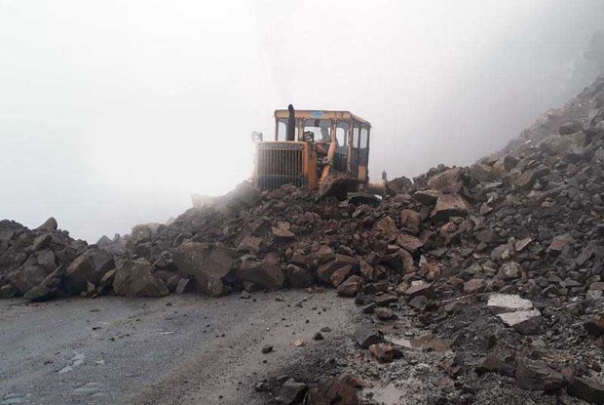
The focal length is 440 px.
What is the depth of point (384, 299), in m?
6.18
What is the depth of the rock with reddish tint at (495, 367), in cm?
382.2
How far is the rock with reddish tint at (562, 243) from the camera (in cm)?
623.0
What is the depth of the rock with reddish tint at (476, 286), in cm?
593.8
